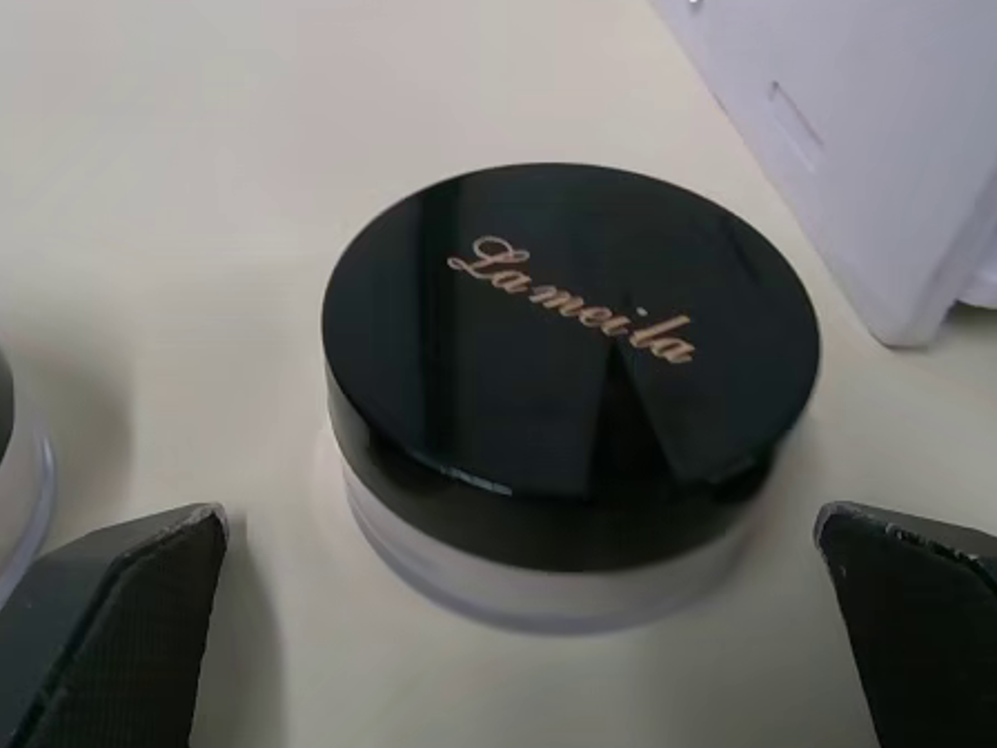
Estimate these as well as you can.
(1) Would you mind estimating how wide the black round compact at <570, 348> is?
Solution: approx. 4.6 centimetres
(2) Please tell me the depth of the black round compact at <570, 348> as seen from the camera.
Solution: approx. 8.5 centimetres
